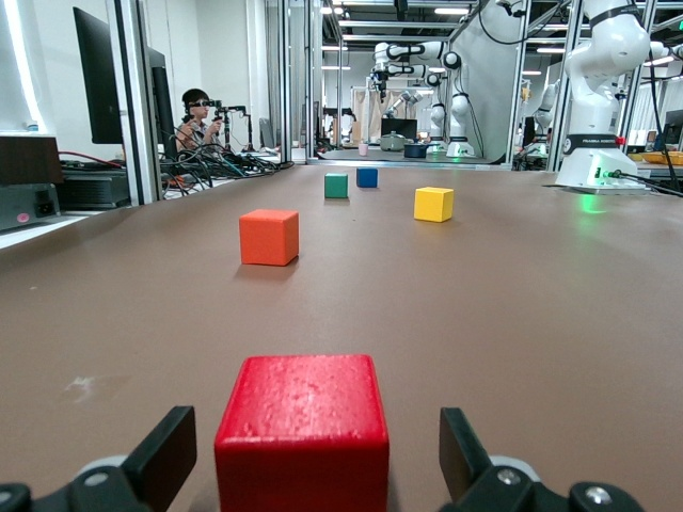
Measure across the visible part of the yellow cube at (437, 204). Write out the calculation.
True size ≈ 6.3 cm
Opposite edges: (414, 202), (452, 206)
Size in the image = √((452 − 414)² + (206 − 202)²) = 38 px
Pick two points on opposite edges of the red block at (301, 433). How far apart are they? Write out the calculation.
True size ≈ 4.8 cm
Opposite edges: (217, 433), (386, 433)
Size in the image = 386 − 217 = 169 px
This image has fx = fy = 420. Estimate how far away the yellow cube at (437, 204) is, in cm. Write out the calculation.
Distance = focal length × true size / size in the image = 420 × 6.3 / 38 = 69.6 cm
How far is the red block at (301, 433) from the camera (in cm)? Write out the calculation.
Distance = focal length × true size / size in the image = 420 × 4.8 / 169 = 11.9 cm
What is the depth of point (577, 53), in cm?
109.7
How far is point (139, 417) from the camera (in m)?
0.19
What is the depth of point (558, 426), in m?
0.19
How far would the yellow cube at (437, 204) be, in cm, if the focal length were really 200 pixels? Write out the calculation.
Distance = focal length × true size / size in the image = 200 × 6.3 / 38 = 33.2 cm
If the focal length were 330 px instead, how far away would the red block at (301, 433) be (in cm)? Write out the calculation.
Distance = focal length × true size / size in the image = 330 × 4.8 / 169 = 9.4 cm
